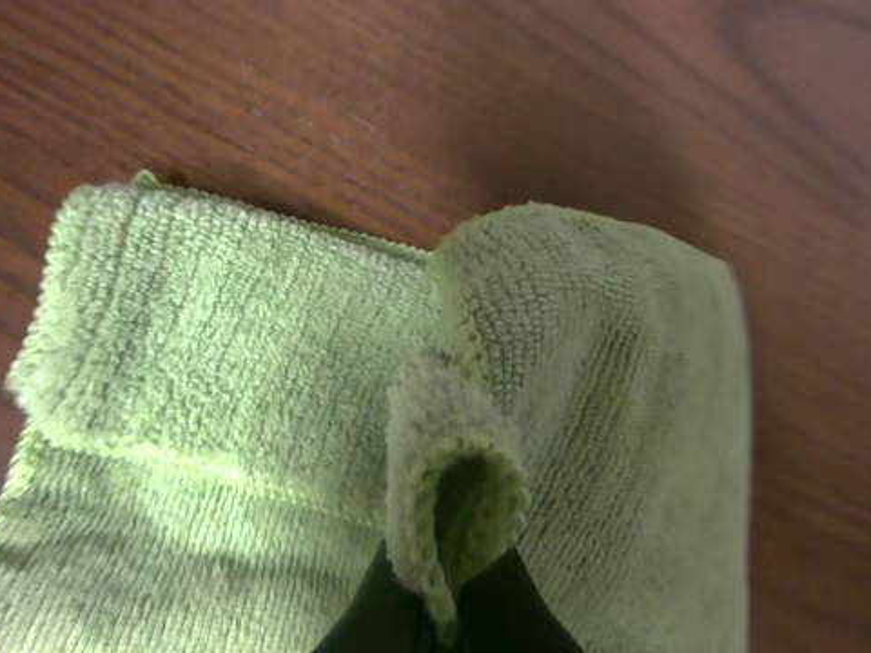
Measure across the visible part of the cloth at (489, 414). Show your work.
True size ≈ 20.0 cm
Edges: (26, 414), (748, 414)
Apparent size = 748 − 26 = 722 px
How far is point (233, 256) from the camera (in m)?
0.14
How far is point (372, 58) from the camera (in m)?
0.18
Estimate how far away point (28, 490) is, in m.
0.13
